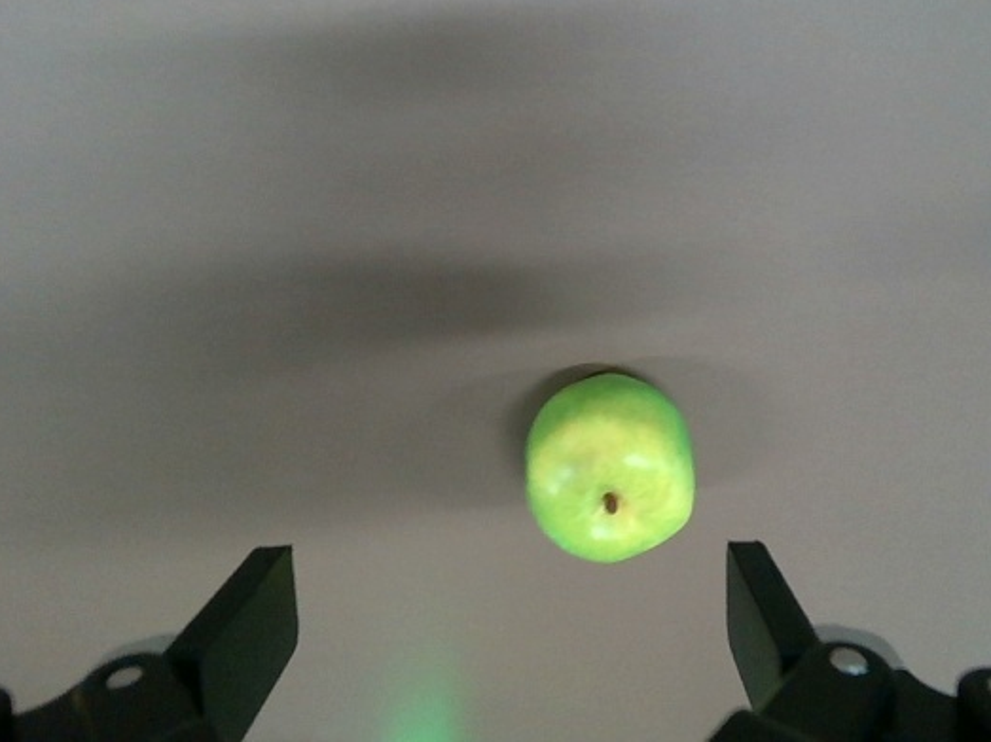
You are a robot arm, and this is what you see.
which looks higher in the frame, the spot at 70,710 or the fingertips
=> The fingertips are higher in the frame.
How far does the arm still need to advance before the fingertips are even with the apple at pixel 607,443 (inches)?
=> Something like 6.0 in.
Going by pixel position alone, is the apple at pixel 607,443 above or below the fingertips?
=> The apple at pixel 607,443 appears above the fingertips in the picture.
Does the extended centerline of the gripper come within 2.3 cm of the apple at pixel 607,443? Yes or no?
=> no
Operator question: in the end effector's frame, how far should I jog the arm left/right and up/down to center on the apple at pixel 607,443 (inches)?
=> Move 1.3 in right and 1.0 in down.
